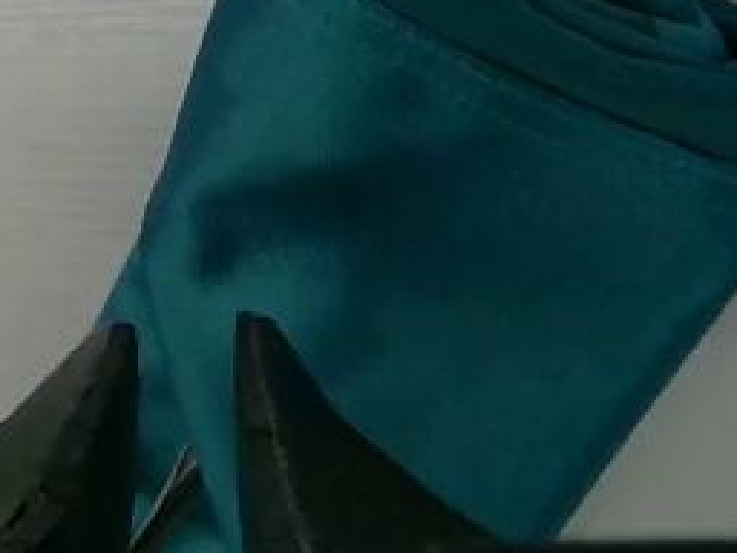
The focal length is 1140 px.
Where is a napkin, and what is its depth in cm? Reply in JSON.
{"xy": [450, 252], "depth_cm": 17.0}
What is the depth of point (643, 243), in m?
0.16
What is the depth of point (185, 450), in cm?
20.7
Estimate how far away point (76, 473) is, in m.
0.09
